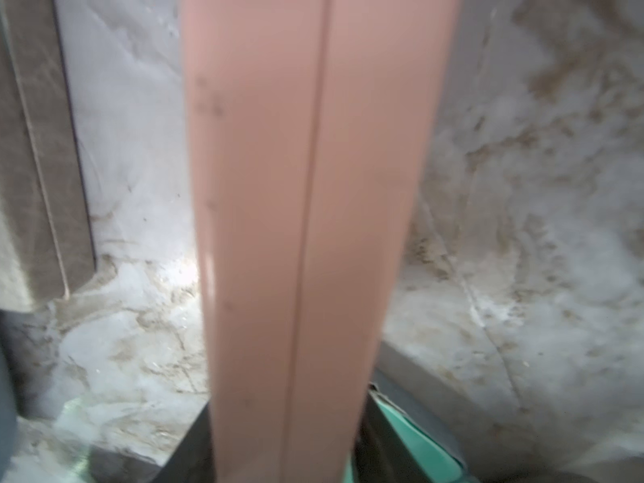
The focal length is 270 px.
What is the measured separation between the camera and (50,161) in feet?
0.30

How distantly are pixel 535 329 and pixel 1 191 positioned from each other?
0.672 ft

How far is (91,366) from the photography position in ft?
0.51

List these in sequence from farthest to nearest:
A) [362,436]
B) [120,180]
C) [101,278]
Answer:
[101,278]
[120,180]
[362,436]

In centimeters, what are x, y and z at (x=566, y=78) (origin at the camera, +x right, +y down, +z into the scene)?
(7.0, -4.4, 8.8)

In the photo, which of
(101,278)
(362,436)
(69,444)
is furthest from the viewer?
(69,444)

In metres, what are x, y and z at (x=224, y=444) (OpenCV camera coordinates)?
(-0.023, 0.043, 0.060)

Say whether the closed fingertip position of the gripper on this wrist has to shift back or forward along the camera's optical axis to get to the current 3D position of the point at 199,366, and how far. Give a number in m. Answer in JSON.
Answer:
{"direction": "forward", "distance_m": 0.051}

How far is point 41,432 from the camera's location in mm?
189

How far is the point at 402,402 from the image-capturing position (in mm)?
129

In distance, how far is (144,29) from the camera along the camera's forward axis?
0.286 feet

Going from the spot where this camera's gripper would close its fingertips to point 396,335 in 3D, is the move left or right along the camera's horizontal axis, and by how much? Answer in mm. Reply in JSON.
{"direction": "right", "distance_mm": 43}

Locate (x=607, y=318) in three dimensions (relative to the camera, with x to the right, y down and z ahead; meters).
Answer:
(0.106, 0.027, 0.115)

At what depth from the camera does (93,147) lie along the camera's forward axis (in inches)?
4.06

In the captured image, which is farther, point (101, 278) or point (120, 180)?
point (101, 278)

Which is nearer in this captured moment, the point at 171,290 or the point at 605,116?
the point at 605,116

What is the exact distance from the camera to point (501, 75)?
8.8 centimetres

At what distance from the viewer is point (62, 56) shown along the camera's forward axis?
0.09 metres

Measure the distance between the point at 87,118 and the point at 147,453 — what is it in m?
0.21

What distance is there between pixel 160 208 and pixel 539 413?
0.19 metres

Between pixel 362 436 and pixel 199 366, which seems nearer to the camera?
pixel 362 436

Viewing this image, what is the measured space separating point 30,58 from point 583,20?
16.9 cm

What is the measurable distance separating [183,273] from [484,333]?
0.14m

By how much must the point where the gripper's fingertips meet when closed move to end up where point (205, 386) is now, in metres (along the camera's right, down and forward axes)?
(-0.058, 0.028, 0.057)

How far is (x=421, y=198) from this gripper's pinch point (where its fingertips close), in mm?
80

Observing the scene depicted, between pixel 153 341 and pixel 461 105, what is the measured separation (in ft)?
0.57

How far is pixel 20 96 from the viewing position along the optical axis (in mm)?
80
